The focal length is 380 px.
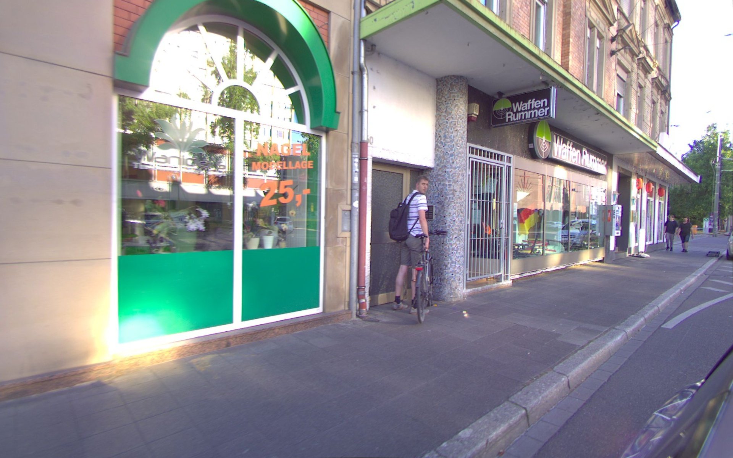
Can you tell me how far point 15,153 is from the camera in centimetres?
274

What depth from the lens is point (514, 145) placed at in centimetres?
791

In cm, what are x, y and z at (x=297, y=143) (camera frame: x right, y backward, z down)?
(-77, -460, -94)

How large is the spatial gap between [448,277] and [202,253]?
13.2 ft

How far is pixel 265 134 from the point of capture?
642 cm

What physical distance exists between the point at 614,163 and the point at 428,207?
1114 cm

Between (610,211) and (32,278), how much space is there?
14573 mm

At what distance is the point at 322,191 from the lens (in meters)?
4.89

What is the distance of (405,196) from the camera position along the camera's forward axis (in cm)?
583

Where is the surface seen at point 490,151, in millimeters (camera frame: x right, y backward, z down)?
(2527, -7437, -1383)

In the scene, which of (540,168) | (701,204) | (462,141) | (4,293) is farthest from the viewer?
(701,204)

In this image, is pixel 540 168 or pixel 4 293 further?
pixel 540 168

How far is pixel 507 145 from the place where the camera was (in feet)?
25.4

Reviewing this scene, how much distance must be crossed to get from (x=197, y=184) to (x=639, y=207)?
1721cm

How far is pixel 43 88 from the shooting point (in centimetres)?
284

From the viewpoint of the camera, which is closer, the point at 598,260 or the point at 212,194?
the point at 212,194

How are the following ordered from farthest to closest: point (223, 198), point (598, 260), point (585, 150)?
point (598, 260) > point (585, 150) > point (223, 198)

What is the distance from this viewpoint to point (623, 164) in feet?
45.4

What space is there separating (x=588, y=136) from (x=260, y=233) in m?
10.3

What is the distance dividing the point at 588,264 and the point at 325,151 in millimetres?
10167

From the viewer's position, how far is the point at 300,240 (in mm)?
5159

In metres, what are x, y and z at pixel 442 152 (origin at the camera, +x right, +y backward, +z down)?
(1.37, -6.43, -1.17)
